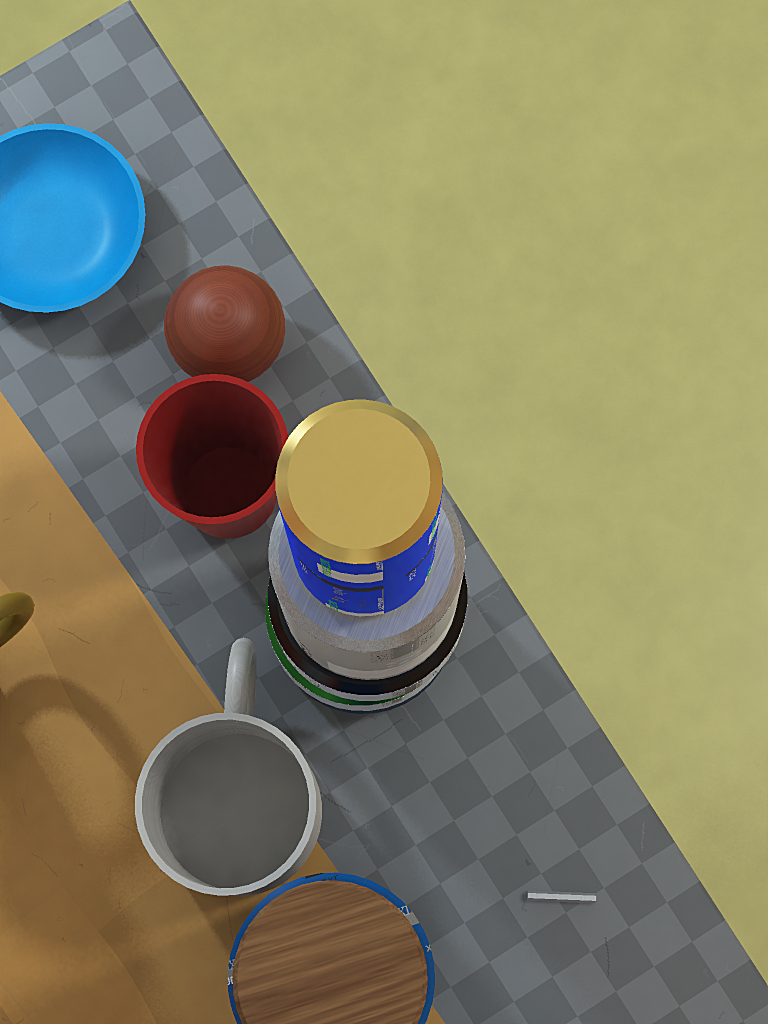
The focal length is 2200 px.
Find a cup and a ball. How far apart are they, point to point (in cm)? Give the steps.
Cup: pixel (213, 453), depth ≈ 104.6 cm
Ball: pixel (224, 323), depth ≈ 100.4 cm
Offset across the image ≈ 5.9 cm
Depth offset = 104.6 − 100.4 = 4.2 cm
Distance = √(offset across the image² + depth offset²) = √(5.9² + 4.2²) = 7.2 cm
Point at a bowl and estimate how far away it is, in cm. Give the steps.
Position in the image: (64, 217)
Edge pixels: (72, 126), (72, 307)
Apparent span = 307 − 126 = 181 px
Physical span ≈ 9.0 cm
Depth = focal length × physical span / apparent span = 2200 × 9.0 / 181 = 109.4 cm
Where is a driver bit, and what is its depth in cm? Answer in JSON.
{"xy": [561, 896], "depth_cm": 100.9}
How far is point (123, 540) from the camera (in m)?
1.043
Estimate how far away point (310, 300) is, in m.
1.063
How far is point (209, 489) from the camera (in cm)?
104.3
